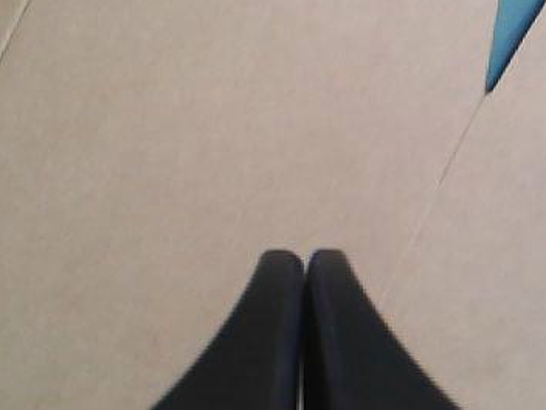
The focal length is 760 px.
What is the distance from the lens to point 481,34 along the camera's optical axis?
308 mm

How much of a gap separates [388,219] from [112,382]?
0.13 m

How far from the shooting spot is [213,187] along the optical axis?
0.32 m

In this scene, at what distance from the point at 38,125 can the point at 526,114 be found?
0.657 ft

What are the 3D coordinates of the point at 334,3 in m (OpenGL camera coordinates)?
(0.025, 0.083, -0.310)

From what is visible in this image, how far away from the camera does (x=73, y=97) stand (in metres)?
0.32

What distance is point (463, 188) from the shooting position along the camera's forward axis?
1.024 feet

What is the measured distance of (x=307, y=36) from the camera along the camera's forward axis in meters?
0.31

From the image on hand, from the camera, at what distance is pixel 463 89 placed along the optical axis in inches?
12.18

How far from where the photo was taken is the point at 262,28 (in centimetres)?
31.1

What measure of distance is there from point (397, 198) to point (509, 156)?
0.159 feet

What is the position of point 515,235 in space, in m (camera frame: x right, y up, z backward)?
(0.098, -0.012, -0.312)

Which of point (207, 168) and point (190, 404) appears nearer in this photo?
point (190, 404)

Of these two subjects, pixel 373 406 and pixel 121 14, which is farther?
pixel 121 14

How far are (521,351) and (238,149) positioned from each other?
13.9 centimetres

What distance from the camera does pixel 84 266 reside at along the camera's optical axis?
0.32 metres

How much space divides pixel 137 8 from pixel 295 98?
0.08m

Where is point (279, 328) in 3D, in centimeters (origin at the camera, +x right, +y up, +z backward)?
(0.1, -1.5, -9.6)

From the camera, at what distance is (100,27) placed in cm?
31.4

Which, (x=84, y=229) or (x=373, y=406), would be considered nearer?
(x=373, y=406)

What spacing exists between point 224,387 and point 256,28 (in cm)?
24.6
